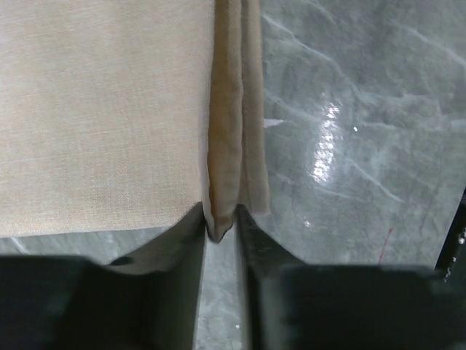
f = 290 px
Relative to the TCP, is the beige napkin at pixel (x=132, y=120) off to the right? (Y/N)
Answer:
N.
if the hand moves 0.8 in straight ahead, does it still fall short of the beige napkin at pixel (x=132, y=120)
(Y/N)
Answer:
Y.
